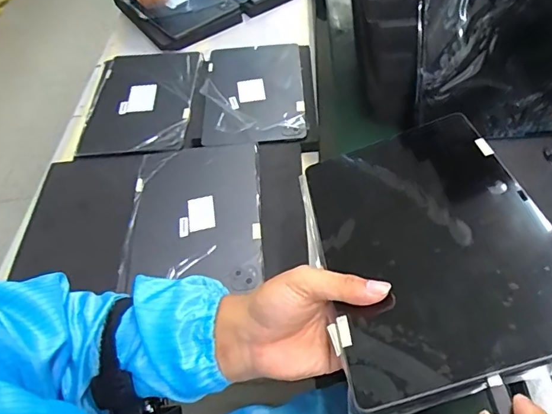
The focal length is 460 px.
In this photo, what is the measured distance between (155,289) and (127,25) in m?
0.719

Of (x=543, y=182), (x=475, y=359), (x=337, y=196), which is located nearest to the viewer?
(x=475, y=359)

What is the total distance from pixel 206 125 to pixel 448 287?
0.513 meters

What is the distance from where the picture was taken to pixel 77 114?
2.632ft

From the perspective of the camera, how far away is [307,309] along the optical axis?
0.338m

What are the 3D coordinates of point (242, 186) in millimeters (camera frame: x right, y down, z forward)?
(-45, -29, 645)

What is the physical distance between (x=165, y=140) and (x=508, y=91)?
1.597 ft

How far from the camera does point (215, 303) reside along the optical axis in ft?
1.246

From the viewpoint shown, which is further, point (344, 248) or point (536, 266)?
point (344, 248)

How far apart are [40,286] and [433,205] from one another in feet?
1.085

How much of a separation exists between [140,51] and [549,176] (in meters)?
0.718

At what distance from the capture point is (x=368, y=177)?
412 millimetres

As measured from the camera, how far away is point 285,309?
1.092 feet

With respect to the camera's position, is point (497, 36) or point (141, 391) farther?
point (497, 36)

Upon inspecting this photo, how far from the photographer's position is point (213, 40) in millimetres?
916

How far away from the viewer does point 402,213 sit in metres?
0.375

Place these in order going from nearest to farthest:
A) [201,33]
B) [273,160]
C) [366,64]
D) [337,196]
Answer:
[337,196], [366,64], [273,160], [201,33]

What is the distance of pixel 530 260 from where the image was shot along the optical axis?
0.303 m

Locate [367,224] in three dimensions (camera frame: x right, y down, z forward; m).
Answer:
(0.078, 0.015, 0.383)

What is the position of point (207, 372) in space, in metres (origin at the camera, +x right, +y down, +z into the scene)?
(-0.052, 0.129, 0.367)

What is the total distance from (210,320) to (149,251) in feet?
0.825

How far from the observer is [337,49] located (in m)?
0.690

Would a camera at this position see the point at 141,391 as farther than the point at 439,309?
Yes
